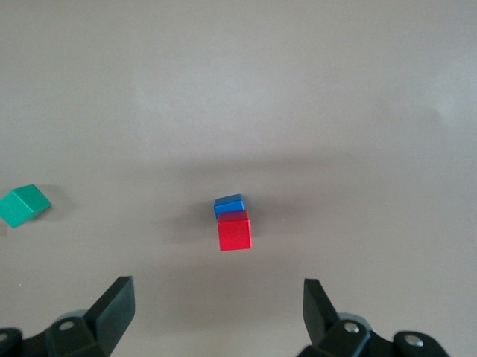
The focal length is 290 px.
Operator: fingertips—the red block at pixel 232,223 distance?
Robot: 0.278 m
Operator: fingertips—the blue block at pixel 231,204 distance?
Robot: 0.325 m
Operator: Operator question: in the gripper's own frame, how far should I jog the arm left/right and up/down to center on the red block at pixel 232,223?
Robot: right: 0.002 m, then down: 0.039 m
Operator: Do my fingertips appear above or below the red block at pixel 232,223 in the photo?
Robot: below
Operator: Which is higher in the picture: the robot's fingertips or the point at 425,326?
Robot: the robot's fingertips
